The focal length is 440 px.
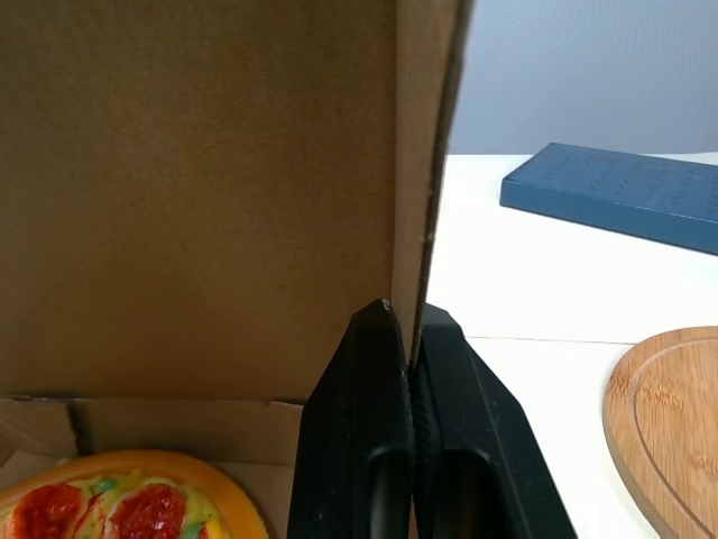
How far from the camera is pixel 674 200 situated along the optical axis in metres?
0.406

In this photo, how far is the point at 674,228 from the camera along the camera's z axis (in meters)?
0.384

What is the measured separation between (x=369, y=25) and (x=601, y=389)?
0.871 ft

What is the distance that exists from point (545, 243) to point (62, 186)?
399mm

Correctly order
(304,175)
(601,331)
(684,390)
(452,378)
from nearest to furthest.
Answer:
1. (452,378)
2. (304,175)
3. (684,390)
4. (601,331)

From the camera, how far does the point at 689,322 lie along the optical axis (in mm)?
302

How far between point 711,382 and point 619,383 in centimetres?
5.1

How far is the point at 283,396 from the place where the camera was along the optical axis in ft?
0.567

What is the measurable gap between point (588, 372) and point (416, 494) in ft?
0.817

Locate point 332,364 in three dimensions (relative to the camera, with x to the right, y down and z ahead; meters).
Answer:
(-0.004, 0.015, 0.072)

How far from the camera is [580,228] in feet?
1.423

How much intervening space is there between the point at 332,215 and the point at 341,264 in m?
0.014

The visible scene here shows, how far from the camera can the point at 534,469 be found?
0.191 ft

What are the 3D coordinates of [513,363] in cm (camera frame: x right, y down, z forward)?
(10.2, 6.0, 28.2)

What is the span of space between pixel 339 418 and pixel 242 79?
5.9 centimetres

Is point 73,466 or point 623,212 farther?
point 623,212

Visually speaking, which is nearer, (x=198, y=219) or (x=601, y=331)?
(x=198, y=219)

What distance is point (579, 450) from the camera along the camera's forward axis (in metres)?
0.227

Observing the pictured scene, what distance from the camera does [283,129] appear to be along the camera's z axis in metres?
0.082

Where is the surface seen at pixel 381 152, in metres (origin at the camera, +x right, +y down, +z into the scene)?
(0.005, -0.023, 0.083)

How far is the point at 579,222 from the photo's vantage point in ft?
1.439

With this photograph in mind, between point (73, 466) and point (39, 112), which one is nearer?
point (39, 112)

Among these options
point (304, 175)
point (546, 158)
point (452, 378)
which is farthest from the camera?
point (546, 158)
